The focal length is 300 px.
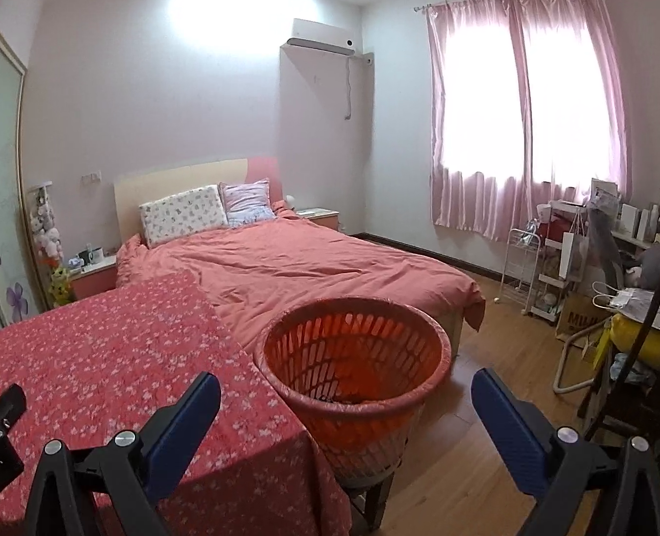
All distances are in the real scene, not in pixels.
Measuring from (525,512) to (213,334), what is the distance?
1020 millimetres

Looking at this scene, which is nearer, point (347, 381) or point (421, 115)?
point (347, 381)

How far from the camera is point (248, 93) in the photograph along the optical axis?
2312 millimetres

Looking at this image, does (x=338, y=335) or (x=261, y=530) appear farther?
(x=338, y=335)

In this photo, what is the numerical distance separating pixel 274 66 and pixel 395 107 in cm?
127.2

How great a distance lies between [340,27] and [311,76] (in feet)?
2.28

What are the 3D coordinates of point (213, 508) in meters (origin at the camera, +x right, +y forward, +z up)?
(-0.113, 0.199, -0.219)

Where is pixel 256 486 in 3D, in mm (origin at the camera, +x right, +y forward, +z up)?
(-71, 221, -199)

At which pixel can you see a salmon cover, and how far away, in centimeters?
(309,267), 138.9 centimeters

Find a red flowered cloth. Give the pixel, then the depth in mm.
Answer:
(103, 360), 332 mm

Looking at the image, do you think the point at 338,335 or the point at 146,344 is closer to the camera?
the point at 146,344

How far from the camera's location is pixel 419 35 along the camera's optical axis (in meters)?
2.25

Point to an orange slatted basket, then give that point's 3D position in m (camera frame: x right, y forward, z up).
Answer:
(353,360), at (0.043, 0.542, -0.171)

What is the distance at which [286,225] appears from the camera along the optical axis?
217.7 cm

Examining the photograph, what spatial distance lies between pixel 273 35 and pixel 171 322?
9.663ft

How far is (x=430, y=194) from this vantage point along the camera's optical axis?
8.710ft

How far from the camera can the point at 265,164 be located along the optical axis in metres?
2.55

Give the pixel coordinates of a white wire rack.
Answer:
[531, 270]

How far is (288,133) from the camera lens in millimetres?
2658

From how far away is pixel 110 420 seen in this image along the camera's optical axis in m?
0.23

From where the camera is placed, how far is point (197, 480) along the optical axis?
0.612 ft
